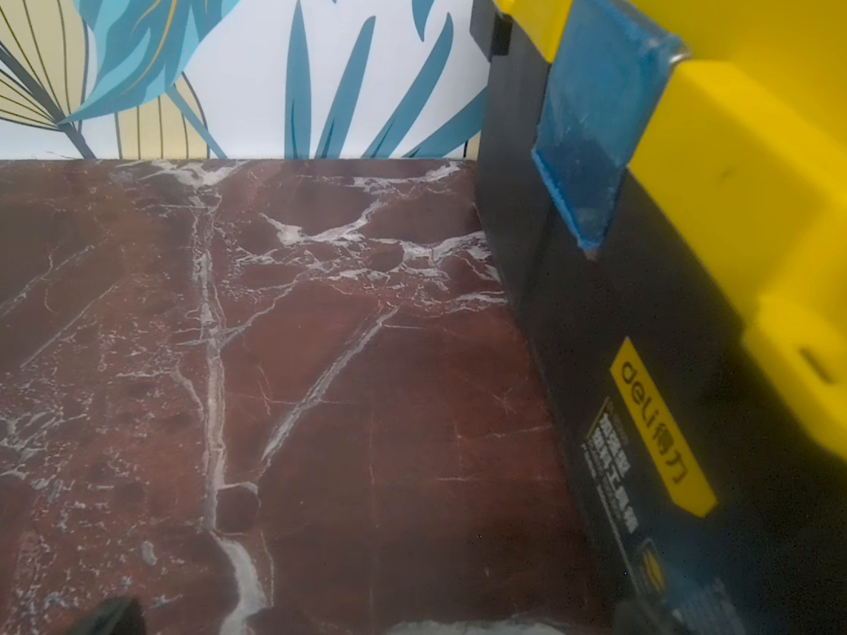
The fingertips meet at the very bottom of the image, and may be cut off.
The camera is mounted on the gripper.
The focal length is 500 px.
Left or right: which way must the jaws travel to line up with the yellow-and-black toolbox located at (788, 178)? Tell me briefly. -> Should be right.
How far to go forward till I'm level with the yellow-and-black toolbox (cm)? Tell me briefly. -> 2.6 centimeters or so.
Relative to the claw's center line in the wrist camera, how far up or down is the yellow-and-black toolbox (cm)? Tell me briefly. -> Should be 7.2 centimeters up.
